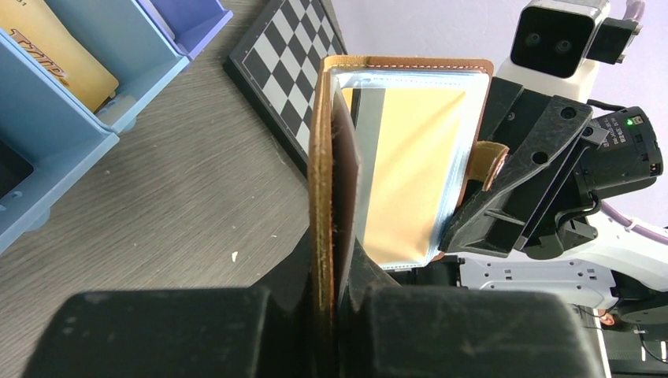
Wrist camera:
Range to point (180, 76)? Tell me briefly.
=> Estimated at 301 millimetres.
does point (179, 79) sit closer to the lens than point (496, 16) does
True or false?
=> True.
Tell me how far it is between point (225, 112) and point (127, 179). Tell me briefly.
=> That's roughly 132 millimetres.
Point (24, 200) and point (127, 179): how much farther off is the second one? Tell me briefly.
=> 101 millimetres behind.
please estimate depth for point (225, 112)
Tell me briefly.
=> The depth is 345 millimetres.
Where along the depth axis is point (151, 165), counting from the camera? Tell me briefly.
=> Its depth is about 260 millimetres.
